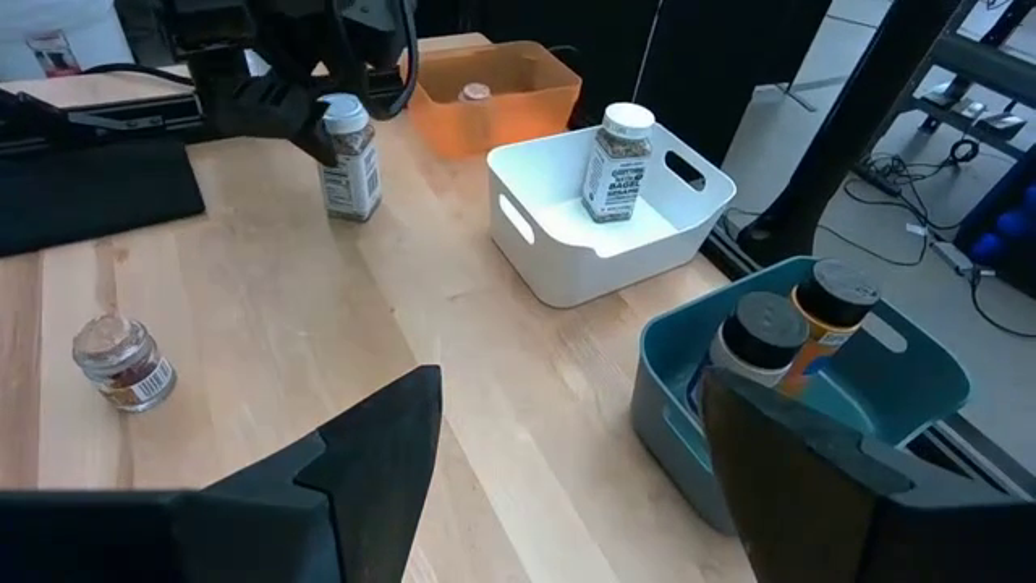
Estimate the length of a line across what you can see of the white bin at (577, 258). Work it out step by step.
Real span ~ 21.8 cm
Edge pixels: (493, 235), (734, 184)
Span in pixels = sqrt((734 - 493)**2 + (235 - 184)**2) = 246 px
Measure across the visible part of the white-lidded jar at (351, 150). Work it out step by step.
Real span ~ 11.0 cm
Edge pixels: (351, 94), (351, 219)
Span in pixels = 219 - 94 = 125 px
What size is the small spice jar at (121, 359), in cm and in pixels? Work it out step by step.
Real span ~ 6.4 cm
Edge pixels: (92, 321), (154, 404)
Span in pixels = sqrt((154 - 92)**2 + (404 - 321)**2) = 104 px
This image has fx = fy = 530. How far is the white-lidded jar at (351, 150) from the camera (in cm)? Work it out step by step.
Depth = focal length * real span / span in pixels = 530 * 11.0 / 125 = 46.6 cm
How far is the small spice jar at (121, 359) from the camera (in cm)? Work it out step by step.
Depth = focal length * real span / span in pixels = 530 * 6.4 / 104 = 32.6 cm
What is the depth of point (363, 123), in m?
0.43
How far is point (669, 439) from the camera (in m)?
0.33
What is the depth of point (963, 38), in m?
2.14
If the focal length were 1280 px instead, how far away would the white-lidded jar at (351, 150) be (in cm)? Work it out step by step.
Depth = focal length * real span / span in pixels = 1280 * 11.0 / 125 = 112.6 cm
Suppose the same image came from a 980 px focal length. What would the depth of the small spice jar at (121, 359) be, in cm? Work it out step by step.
Depth = focal length * real span / span in pixels = 980 * 6.4 / 104 = 60.3 cm
